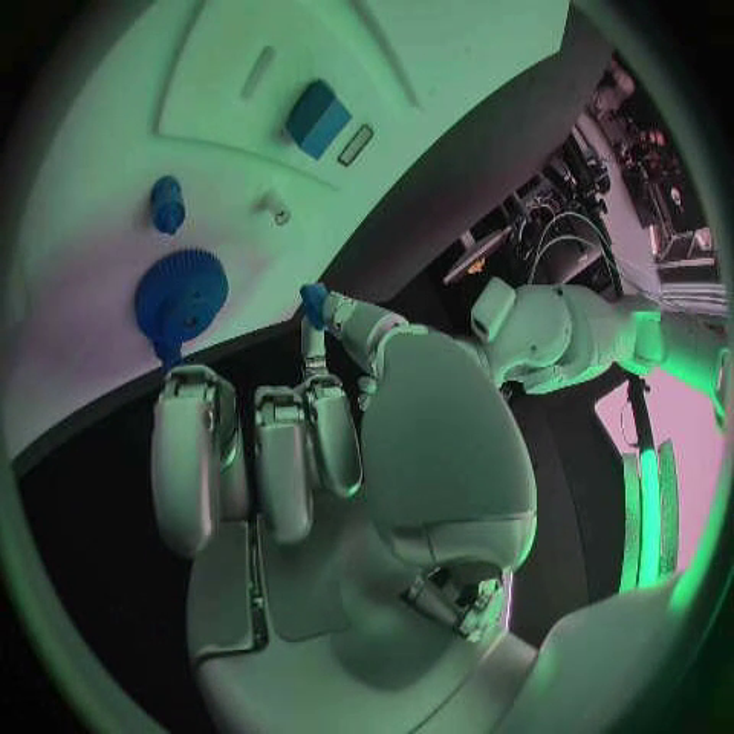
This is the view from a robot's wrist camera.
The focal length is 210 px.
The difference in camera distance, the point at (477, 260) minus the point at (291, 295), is 127.5 cm.
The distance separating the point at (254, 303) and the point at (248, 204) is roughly 10.2 cm.
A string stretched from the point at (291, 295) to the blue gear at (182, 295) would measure 14.1 cm.
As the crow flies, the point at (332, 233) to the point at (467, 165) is 18.9 cm.
